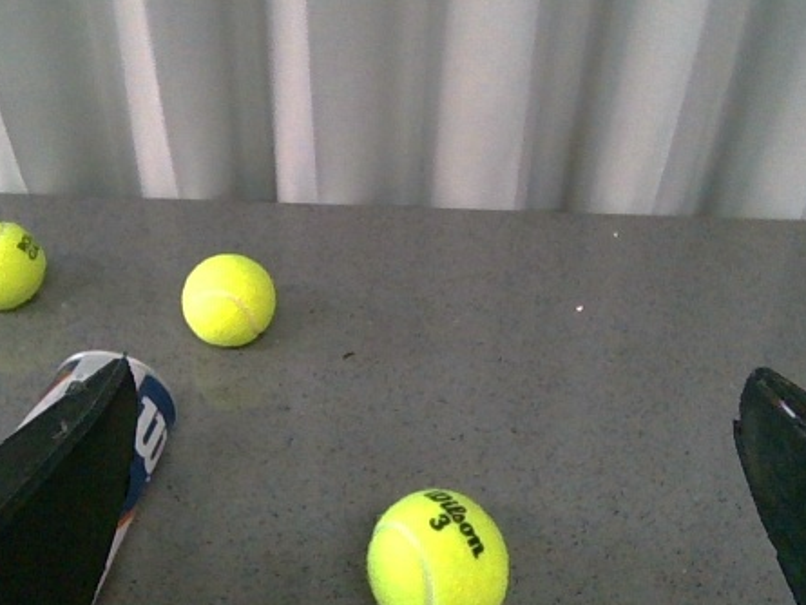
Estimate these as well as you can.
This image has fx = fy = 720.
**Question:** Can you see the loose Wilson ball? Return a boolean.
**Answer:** True

